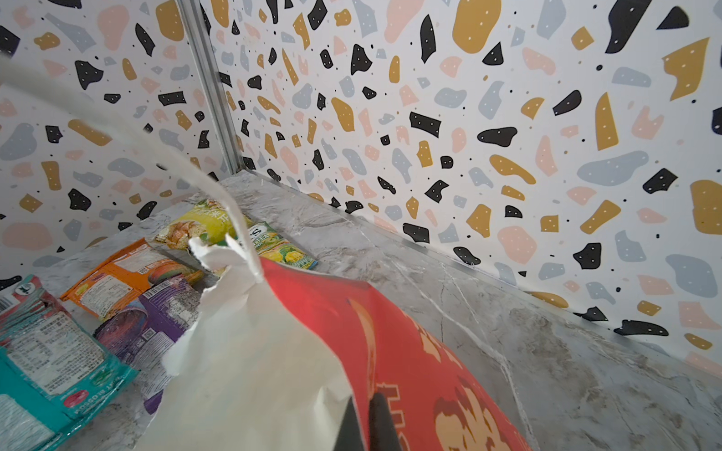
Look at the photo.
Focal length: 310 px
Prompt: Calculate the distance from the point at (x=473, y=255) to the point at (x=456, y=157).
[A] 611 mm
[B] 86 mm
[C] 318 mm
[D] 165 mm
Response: D

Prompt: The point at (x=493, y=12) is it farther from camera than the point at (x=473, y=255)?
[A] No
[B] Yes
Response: A

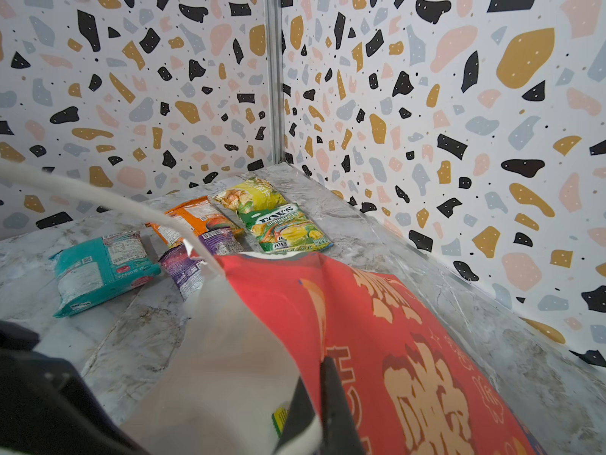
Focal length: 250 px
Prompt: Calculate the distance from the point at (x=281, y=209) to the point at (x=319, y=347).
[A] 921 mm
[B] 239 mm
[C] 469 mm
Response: C

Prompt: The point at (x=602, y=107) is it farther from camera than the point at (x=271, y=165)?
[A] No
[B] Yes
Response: A

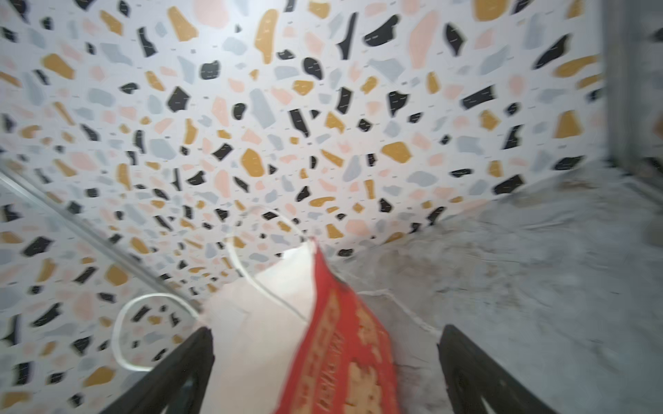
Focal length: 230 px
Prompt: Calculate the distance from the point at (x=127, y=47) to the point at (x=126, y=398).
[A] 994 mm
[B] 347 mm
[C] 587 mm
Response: C

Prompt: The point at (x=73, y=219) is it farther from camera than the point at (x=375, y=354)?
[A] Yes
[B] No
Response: A

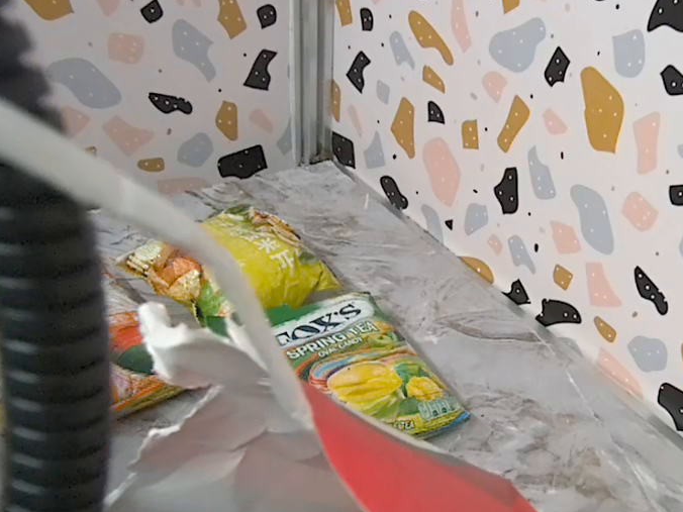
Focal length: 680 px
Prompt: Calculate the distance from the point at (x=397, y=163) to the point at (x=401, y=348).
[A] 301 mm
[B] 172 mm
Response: A

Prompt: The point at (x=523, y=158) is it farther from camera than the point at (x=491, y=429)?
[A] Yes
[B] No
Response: A

